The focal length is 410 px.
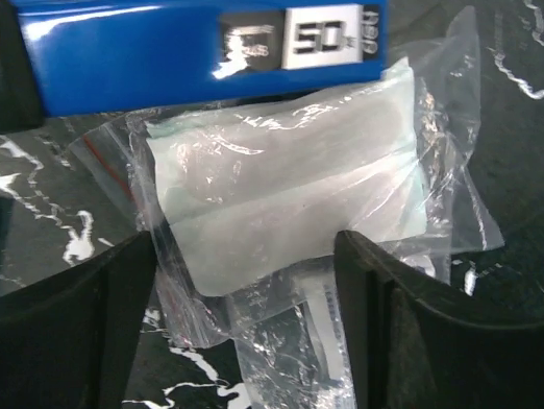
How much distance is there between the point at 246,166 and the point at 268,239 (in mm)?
27

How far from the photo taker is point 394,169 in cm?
13.5

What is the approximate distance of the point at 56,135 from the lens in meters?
0.13

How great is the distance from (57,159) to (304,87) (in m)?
0.09

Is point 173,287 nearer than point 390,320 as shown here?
No

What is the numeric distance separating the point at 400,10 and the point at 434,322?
0.331ft

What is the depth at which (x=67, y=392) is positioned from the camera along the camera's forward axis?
3.09 inches

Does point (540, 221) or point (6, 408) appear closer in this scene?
point (6, 408)

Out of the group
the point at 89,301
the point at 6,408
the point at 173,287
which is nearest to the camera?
the point at 6,408

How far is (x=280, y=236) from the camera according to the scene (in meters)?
0.14

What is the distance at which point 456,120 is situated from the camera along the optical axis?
5.59 inches

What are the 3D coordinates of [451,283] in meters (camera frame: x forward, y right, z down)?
(0.170, 0.074, 0.032)

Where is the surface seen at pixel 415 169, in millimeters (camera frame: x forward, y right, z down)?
(137, 48, -12)

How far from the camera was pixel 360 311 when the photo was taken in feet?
0.37

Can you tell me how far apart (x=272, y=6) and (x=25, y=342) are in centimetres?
8.0

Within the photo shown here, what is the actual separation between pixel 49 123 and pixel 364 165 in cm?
10.4

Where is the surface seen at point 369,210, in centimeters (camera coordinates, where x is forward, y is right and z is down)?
(13.9, 3.3, 0.2)

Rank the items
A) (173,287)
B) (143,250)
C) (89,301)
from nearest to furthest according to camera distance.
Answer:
(89,301) → (143,250) → (173,287)

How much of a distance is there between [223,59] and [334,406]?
0.512 ft

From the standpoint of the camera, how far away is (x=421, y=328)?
7.2 cm

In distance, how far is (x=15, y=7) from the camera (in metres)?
0.08

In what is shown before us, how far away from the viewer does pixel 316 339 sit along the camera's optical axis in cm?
16.9
